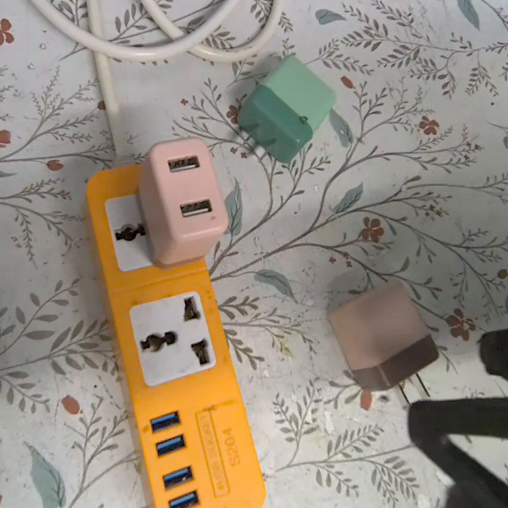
Project the centers of the mint green plug located at (284, 112) and the pink plug located at (179, 187) onto the image's horizontal axis. Which end of the resulting interval, right or left, comes from the pink plug located at (179, 187)?
=> left
Is it untrue that the orange power strip is not left of the mint green plug located at (284, 112)?
=> yes
If the robot collected items in top-down order as shown in the photo, which of the orange power strip or the pink plug located at (179, 187) would be collected later?
=> the orange power strip
